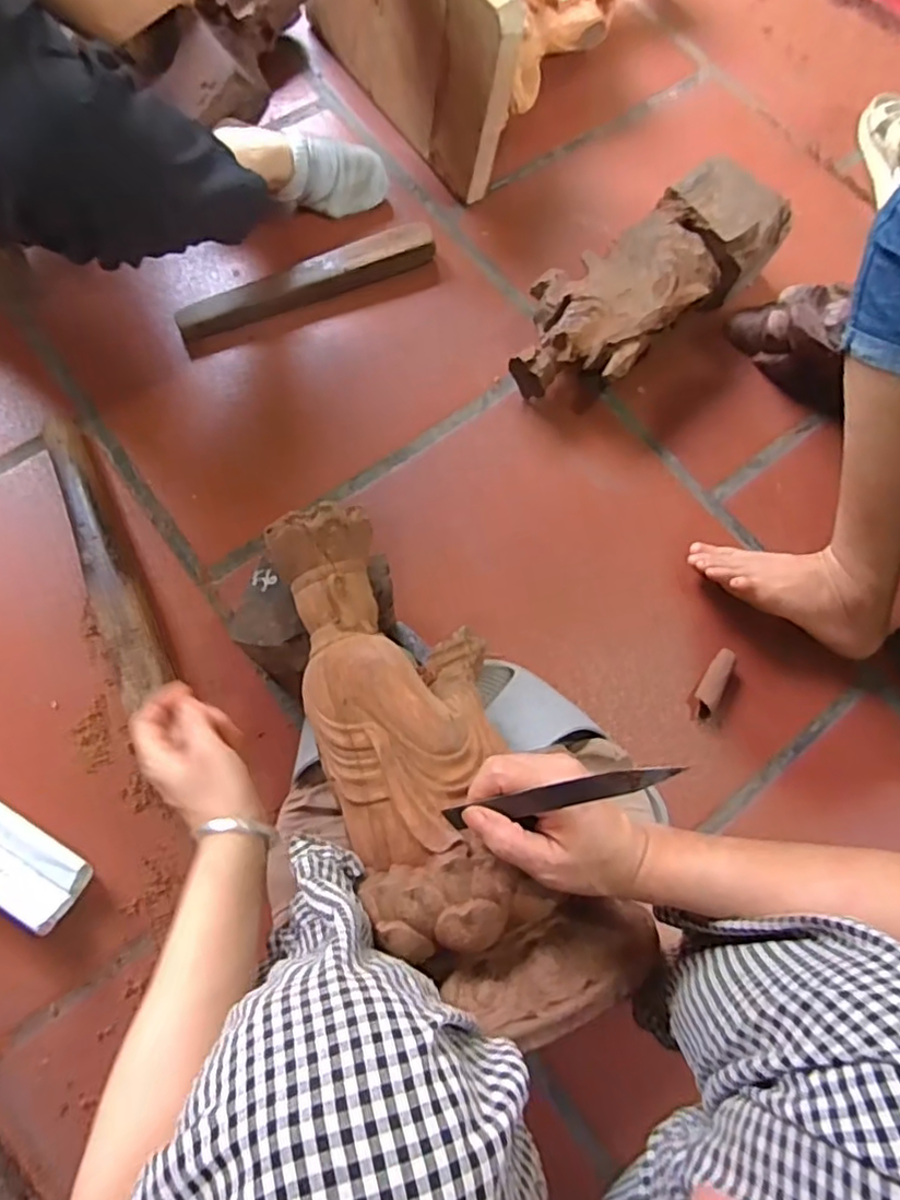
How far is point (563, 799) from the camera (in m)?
0.382
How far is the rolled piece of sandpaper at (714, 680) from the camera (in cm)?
70.3
